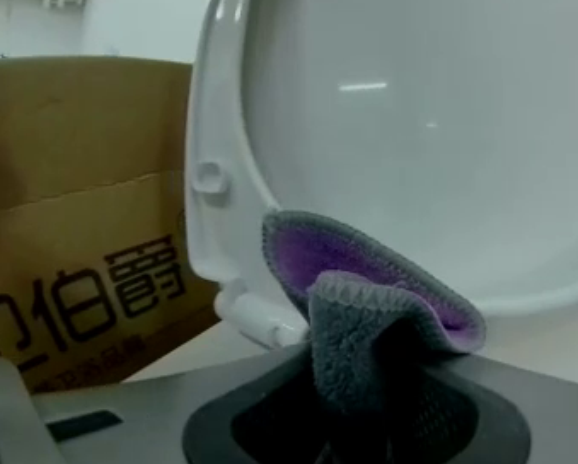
Work out how far the surface at (149, 128) is from the camera's viewpoint.
26.3 cm.

How far back from the surface at (210, 57) is the surface at (147, 331) along the optical axis?
11.2 cm.

Determine whether the surface at (152, 190) is positioned farther from the camera than the surface at (278, 29).
Yes.

